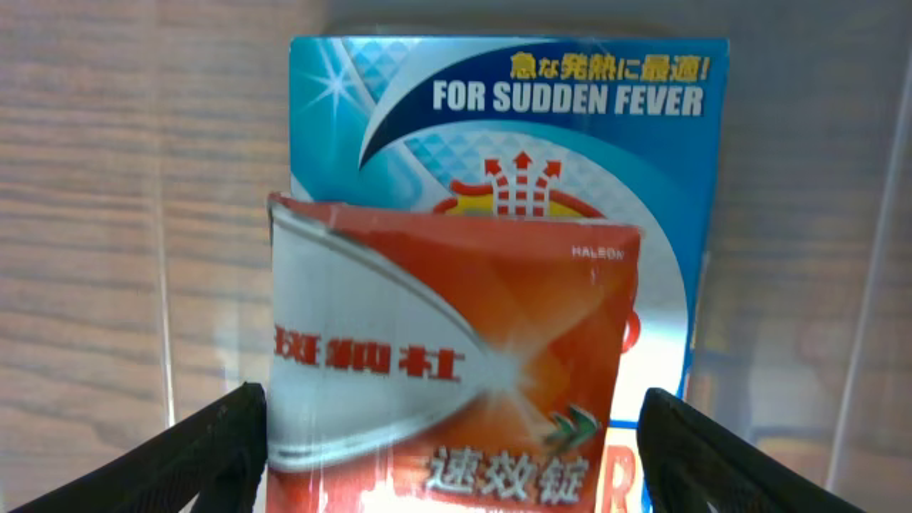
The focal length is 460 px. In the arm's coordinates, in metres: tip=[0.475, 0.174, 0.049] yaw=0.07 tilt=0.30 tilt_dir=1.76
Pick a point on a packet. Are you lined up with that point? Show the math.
Packet: pixel (451, 315)
Where the gripper would land: (450, 424)
Error right in the picture ~ 0.000 m
Error up in the picture ~ 0.024 m
Picture right, in the arm's axes = (cos(yaw), sin(yaw)) = (cos(0.07), sin(0.07)) = (0.998, 0.070)
Picture up, in the arm's axes = (-sin(yaw), cos(yaw)) = (-0.070, 0.998)
Move = error right * picture right + error up * picture up = 0.000 * (0.998, 0.070) + 0.024 * (-0.070, 0.998) = (-0.002, 0.024) m
Target = tip + move = (0.475, 0.174) + (-0.002, 0.024) = (0.473, 0.198) m
Length of the move = sqrt((-0.002)**2 + 0.024**2) = 0.024 m
Lined up (within 0.02 m)? 0.024 >= 0.02, so no
